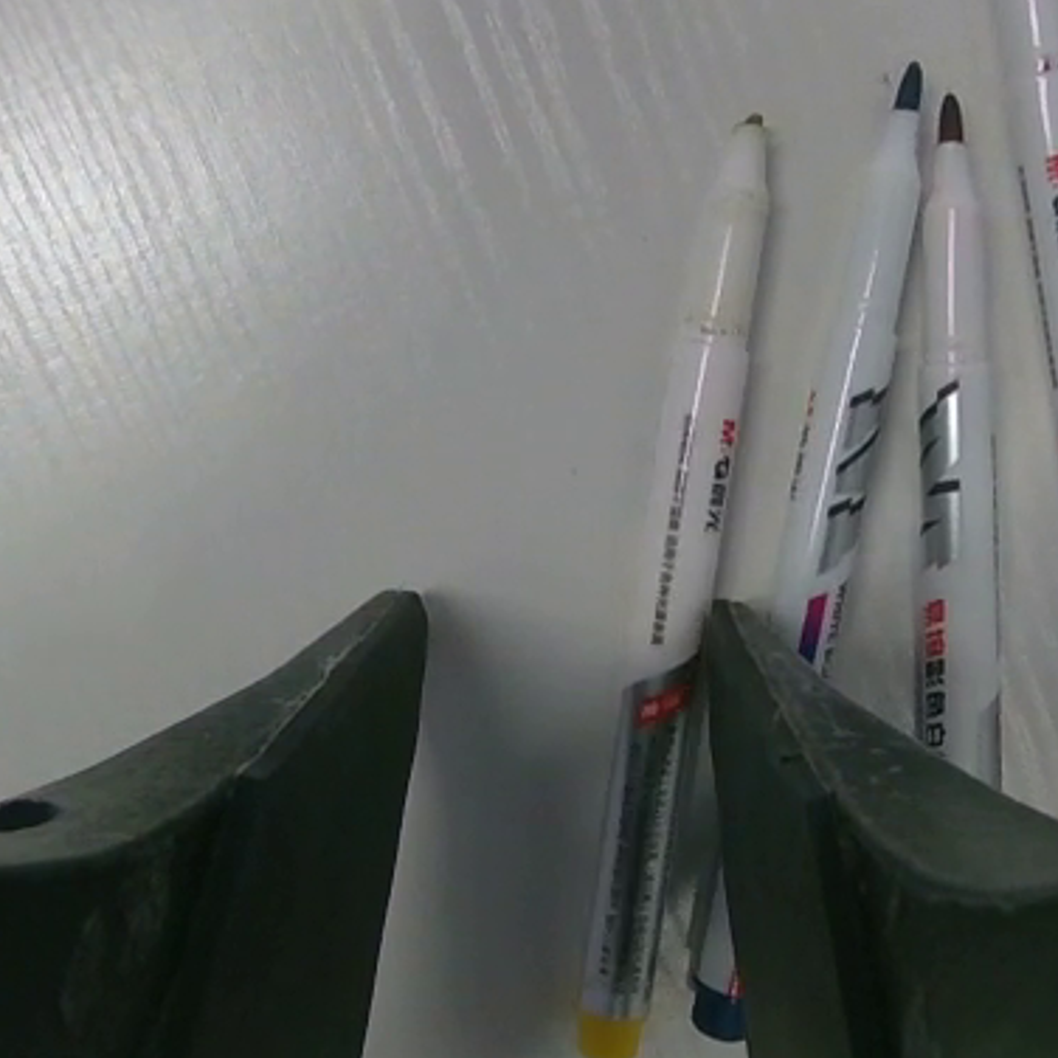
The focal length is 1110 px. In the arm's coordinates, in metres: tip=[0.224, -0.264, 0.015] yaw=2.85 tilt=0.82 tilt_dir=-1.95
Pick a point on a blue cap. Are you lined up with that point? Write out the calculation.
Blue cap: at (718, 1014)
Going straight down, the gripper lands at: (615, 630)
Error right in the image ≈ 0.014 m
Error up in the image ≈ -0.053 m
Image right, in the arm's axes = (cos(yaw), sin(yaw)) = (cos(2.85), sin(2.85)) = (-0.958, 0.287)
Image up, in the arm's axes = (-sin(yaw), cos(yaw)) = (-0.287, -0.958)
Move = error right × image right + error up × image up = 0.014 × (-0.958, 0.287) + (-0.053) × (-0.287, -0.958) = (0.002, 0.055) m
Goal = tip + move = (0.224, -0.264) + (0.002, 0.055) = (0.226, -0.209) m
Length of the move = √(0.002² + 0.055²) = 0.055 m
Lined up (within 0.02 m)? 0.055 ≥ 0.02, so no
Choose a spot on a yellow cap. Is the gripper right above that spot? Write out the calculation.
Yellow cap: at (606, 1042)
Going straight down, the gripper lands at: (615, 630)
Error right in the image ≈ -0.001 m
Error up in the image ≈ -0.058 m
Image right, in the arm's axes = (cos(yaw), sin(yaw)) = (cos(2.85), sin(2.85)) = (-0.958, 0.287)
Image up, in the arm's axes = (-sin(yaw), cos(yaw)) = (-0.287, -0.958)
Move = error right × image right + error up × image up = -0.001 × (-0.958, 0.287) + (-0.058) × (-0.287, -0.958) = (0.018, 0.055) m
Goal = tip + move = (0.224, -0.264) + (0.018, 0.055) = (0.242, -0.209) m
Length of the move = √(0.018² + 0.055²) = 0.058 m
Lined up (within 0.02 m)? 0.058 ≥ 0.02, so no
